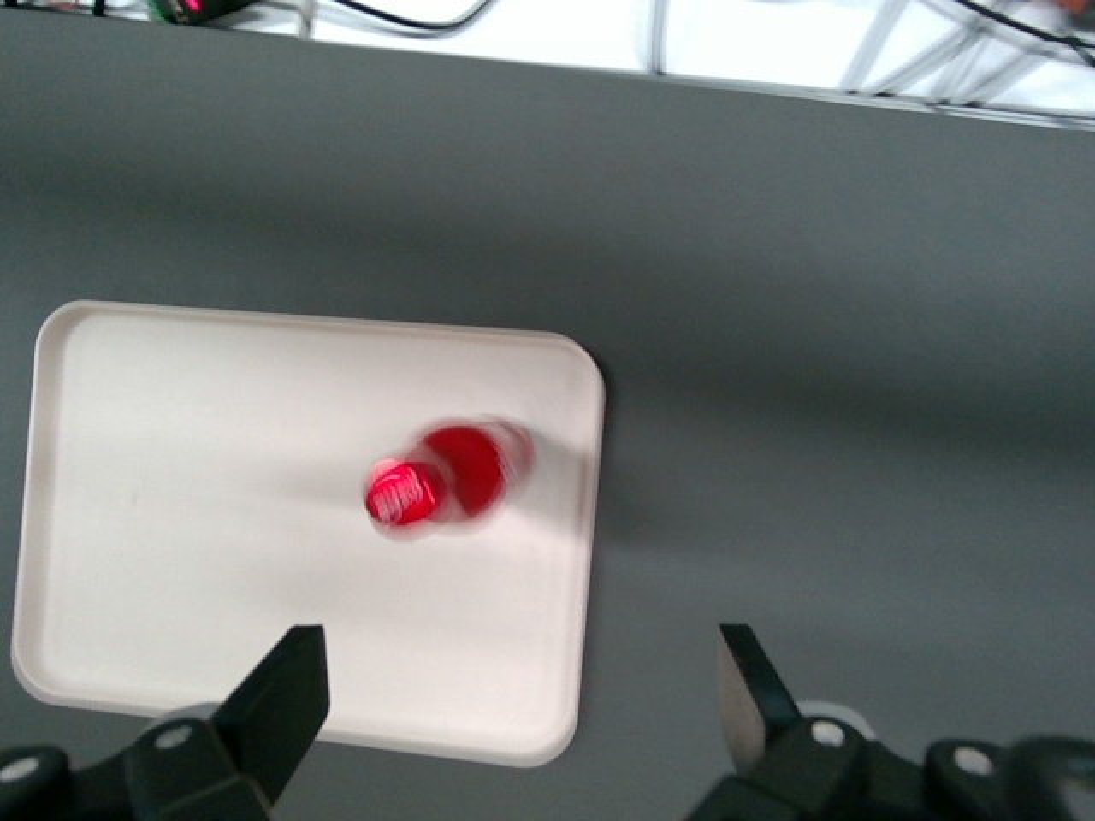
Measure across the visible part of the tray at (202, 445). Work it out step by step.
Real size ≈ 38.5 cm
Edge pixels: (24, 507), (589, 554)
Size in pixels = sqrt((589 - 24)^2 + (554 - 507)^2) = 567 px
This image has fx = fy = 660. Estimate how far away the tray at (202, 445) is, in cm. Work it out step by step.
Distance = focal length * real size / size in pixels = 660 * 38.5 / 567 = 44.8 cm
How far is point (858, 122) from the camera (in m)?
0.408
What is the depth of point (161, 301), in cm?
44.0
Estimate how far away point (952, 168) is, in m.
0.404
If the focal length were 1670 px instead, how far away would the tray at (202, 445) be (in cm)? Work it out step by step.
Distance = focal length * real size / size in pixels = 1670 * 38.5 / 567 = 113.4 cm
